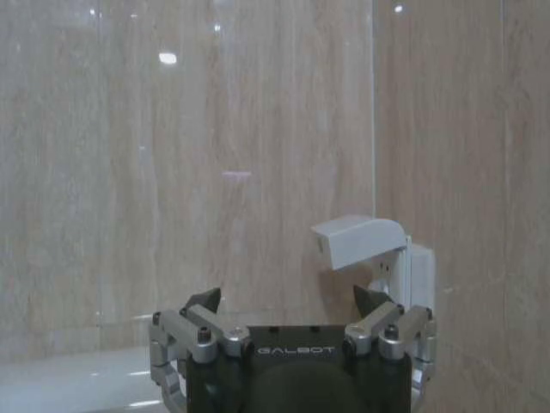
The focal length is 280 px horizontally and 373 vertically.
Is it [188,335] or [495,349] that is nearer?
[188,335]

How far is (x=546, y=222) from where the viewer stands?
277mm

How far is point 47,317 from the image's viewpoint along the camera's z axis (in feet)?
1.204

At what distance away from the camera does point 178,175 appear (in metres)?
0.410

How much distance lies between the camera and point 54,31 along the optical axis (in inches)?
15.77

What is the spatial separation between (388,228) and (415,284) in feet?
0.242

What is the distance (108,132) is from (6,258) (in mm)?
180

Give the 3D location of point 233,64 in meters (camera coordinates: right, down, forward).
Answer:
(-0.070, -0.174, 0.438)

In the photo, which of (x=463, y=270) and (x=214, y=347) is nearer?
(x=214, y=347)

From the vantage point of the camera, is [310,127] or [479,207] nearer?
[479,207]

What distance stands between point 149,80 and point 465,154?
1.487ft

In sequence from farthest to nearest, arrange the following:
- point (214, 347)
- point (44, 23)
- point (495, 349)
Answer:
1. point (44, 23)
2. point (495, 349)
3. point (214, 347)

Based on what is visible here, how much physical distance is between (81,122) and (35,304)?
196mm

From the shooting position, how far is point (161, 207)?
15.83 inches

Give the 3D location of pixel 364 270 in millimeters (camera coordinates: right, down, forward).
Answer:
(140, 71, 441)

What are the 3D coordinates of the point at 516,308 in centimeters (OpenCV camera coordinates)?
(26.4, 8.0, 30.1)

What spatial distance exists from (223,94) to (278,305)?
257 mm

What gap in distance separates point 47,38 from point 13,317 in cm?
29.5

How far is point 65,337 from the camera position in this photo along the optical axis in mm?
368

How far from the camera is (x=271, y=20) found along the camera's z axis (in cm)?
45.5

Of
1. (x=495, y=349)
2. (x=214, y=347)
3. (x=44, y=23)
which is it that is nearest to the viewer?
(x=214, y=347)

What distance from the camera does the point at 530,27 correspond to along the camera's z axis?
0.293 m

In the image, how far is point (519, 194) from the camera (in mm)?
301
